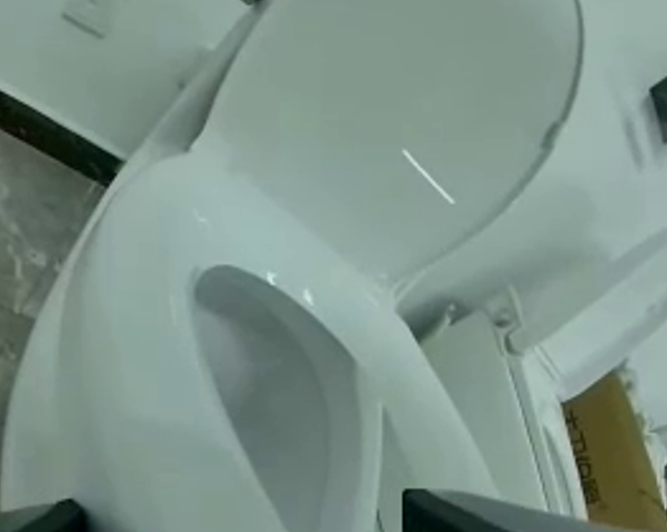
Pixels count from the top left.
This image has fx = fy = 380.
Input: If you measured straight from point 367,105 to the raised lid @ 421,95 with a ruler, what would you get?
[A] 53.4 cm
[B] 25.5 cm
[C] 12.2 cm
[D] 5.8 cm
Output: [D]
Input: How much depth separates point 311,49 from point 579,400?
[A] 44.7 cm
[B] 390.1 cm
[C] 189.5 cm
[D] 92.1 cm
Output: [D]
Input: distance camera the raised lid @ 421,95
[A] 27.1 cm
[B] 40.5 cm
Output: [B]
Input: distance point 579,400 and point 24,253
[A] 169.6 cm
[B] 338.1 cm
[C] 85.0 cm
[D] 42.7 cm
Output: [A]
